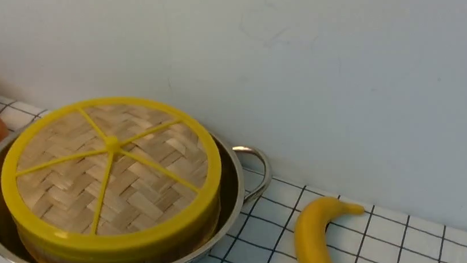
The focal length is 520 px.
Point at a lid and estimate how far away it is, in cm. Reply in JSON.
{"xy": [113, 164], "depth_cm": 53.2}
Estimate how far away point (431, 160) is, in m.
0.628
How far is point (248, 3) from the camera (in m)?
0.563
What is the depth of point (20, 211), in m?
0.503
